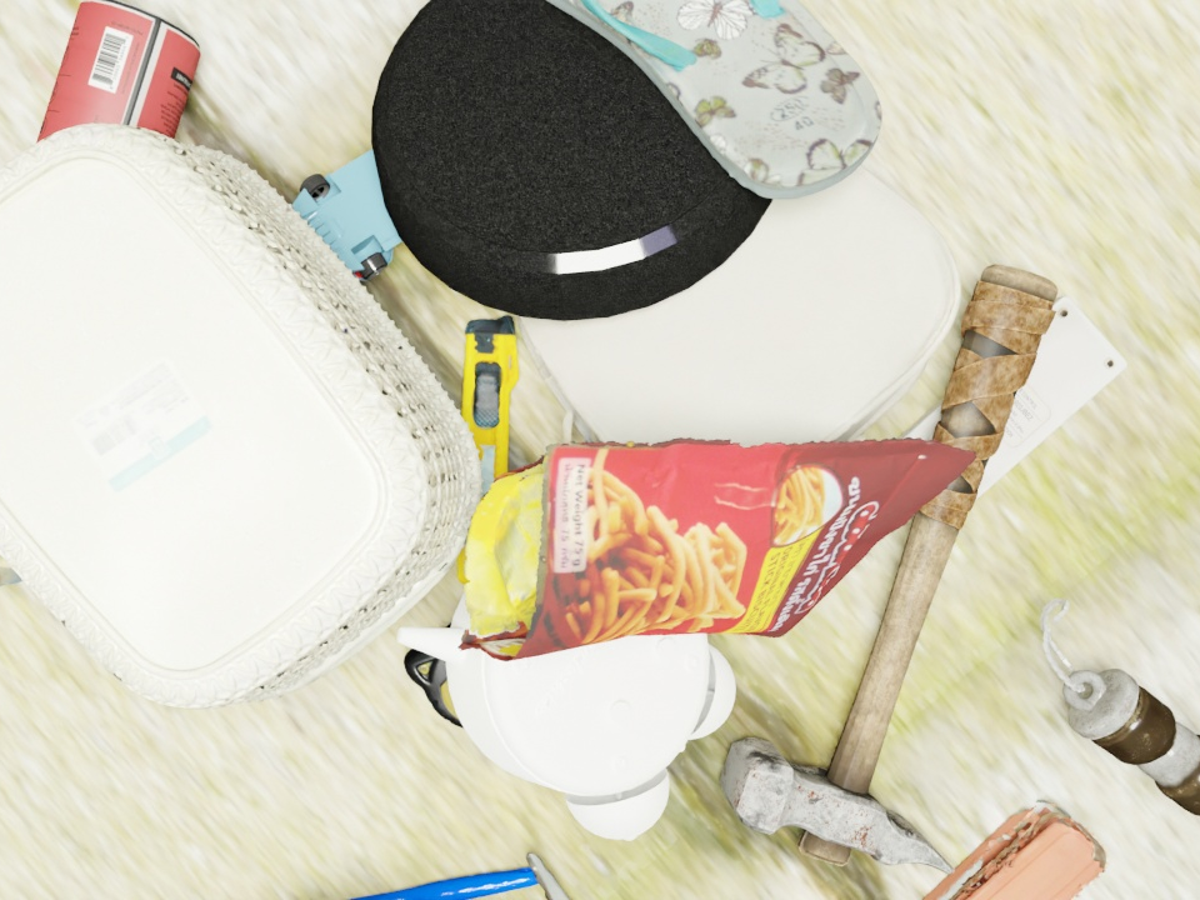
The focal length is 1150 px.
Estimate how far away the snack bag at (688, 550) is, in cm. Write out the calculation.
Edges: (471, 518), (959, 476)
Actual size across the view: about 21.4 cm
Size in the image = sqrt((959 - 471)^2 + (518 - 476)^2) = 490 px
Distance = focal length * actual size / size in the image = 1150 * 21.4 / 490 = 50.2 cm
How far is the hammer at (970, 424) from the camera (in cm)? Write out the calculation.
Edges: (986, 266), (833, 864)
Actual size across the view: about 31.7 cm
Size in the image = sqrt((986 - 833)^2 + (864 - 266)^2) = 617 px
Distance = focal length * actual size / size in the image = 1150 * 31.7 / 617 = 59.1 cm
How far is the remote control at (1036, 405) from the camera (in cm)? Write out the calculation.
Edges: (913, 438), (1072, 299)
Actual size across the view: about 11.2 cm
Size in the image = sqrt((1072 - 913)^2 + (438 - 299)^2) = 211 px
Distance = focal length * actual size / size in the image = 1150 * 11.2 / 211 = 61.0 cm
